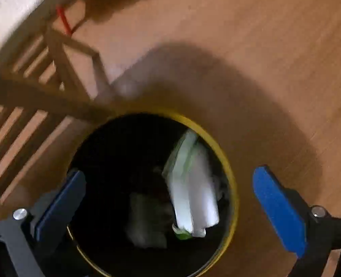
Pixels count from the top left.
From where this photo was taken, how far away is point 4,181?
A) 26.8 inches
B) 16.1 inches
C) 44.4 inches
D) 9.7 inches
B) 16.1 inches
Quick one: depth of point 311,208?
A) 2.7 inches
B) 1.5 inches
A) 2.7 inches
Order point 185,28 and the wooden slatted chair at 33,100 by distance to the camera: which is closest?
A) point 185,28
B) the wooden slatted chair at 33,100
B) the wooden slatted chair at 33,100
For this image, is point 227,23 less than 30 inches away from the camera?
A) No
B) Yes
B) Yes
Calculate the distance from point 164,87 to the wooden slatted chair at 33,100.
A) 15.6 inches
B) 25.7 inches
A) 15.6 inches
